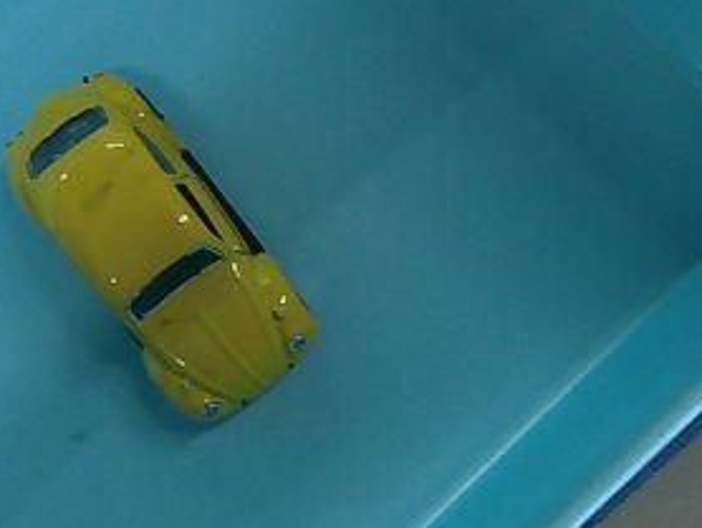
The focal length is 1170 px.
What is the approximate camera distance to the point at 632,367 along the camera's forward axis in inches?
12.45

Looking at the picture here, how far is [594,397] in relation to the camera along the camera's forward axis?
12.62 inches

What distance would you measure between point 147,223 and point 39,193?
0.03m

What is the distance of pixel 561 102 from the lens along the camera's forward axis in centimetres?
35.4

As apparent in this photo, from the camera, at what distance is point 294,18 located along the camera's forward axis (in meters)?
0.36

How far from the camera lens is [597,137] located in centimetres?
35.2

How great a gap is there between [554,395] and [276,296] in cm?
8.9

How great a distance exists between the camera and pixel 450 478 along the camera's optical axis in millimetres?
350

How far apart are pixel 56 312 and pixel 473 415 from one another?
0.13 metres

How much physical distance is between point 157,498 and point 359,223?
10.3cm

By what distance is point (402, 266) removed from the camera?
353 millimetres

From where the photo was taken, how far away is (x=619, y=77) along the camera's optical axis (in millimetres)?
353

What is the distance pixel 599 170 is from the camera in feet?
1.16

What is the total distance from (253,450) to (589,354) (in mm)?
106

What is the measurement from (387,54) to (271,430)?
120 mm

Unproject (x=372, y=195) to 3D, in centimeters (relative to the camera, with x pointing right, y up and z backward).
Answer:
(0.7, 2.1, -35.6)

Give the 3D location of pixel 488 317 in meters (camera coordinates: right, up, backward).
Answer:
(0.042, -0.016, -0.352)

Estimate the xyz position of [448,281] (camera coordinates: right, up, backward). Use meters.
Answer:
(0.030, -0.005, -0.352)
